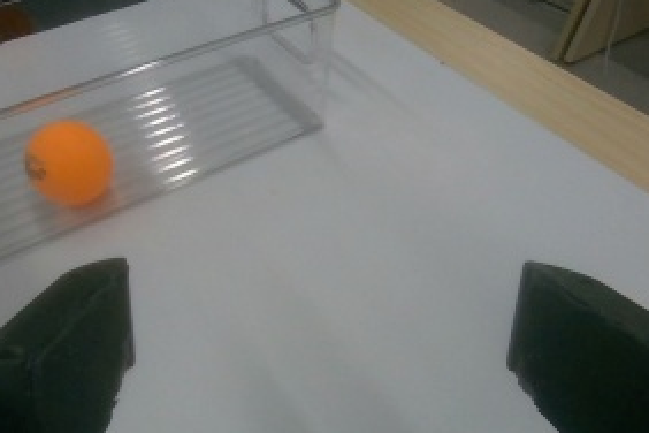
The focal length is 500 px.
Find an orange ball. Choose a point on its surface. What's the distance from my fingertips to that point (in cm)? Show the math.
Where the fingertips would meet: pixel (314, 280), depth ≈ 11.2 cm
Orange ball: pixel (70, 162), depth ≈ 23.1 cm
Forward = object depth − fingertip depth = 23.1 − 11.2 = 11.9 cm
Right of the fingertips ≈ -10.4 cm
Down from the fingertips ≈ -4.7 cm
Straight-line distance = √(forward² + right² + down²) = √(11.9² + (-10.4)² + (-4.7)²) = 16.5 cm
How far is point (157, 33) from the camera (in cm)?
29.9
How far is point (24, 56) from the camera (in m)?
0.267
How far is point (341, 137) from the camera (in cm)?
29.1
